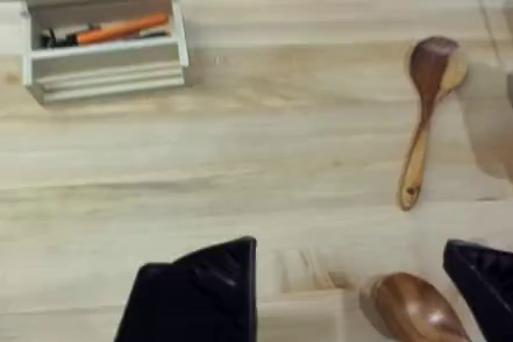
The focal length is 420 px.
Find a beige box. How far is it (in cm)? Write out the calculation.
Pixel: (119, 65)
Opposite edges: (25, 51), (186, 51)
Size in the image = 186 - 25 = 161 px
Actual size ≈ 18.8 cm
Depth = focal length × actual size / size in the image = 420 × 18.8 / 161 = 49.0 cm
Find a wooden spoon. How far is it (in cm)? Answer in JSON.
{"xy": [419, 318], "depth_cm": 43.6}
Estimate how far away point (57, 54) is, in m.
0.49
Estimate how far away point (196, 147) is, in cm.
50.4
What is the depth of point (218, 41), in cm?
55.7
